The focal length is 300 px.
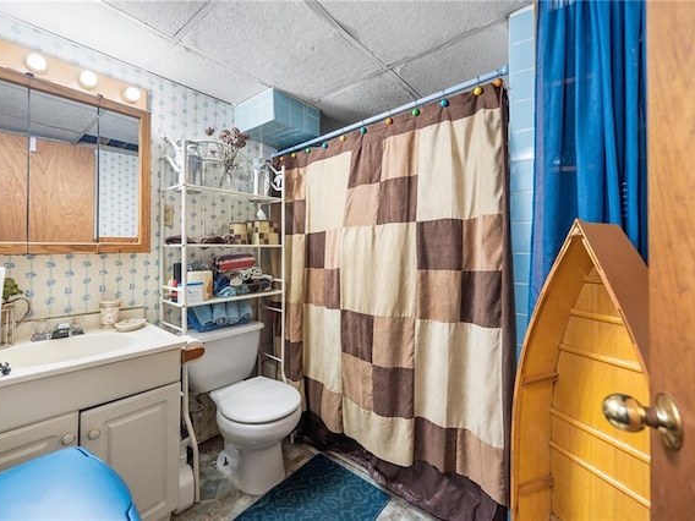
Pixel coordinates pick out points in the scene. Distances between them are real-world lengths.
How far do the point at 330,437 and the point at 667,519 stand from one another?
174cm

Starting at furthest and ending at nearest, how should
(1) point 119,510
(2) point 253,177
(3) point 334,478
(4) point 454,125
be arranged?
(2) point 253,177 → (3) point 334,478 → (4) point 454,125 → (1) point 119,510

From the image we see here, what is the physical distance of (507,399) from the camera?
116cm

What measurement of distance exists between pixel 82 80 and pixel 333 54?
1239mm

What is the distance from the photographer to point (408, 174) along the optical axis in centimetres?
148

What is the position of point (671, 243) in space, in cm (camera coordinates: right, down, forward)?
(44, -2, 39)

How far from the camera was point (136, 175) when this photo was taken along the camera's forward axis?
164 centimetres

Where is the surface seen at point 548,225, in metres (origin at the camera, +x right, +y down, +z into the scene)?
(0.70, -0.12, 1.01)

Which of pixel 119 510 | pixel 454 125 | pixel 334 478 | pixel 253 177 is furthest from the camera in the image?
pixel 253 177

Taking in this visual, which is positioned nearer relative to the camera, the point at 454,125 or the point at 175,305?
the point at 454,125

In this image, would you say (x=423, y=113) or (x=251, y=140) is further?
(x=251, y=140)

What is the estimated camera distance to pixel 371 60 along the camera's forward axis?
154cm

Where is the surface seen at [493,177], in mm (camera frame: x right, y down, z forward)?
(613, -345, 1226)

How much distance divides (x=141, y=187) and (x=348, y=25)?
4.40 ft

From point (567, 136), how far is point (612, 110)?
0.13 meters

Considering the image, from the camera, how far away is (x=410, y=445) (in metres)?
1.44

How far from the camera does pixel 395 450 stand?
1486 mm

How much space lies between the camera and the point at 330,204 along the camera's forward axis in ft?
6.05

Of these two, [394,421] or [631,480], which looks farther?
[394,421]

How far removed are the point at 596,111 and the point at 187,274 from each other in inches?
72.9

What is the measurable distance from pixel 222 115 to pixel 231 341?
4.91 feet

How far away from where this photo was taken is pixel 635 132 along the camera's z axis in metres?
0.85

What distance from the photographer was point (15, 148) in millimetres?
1320
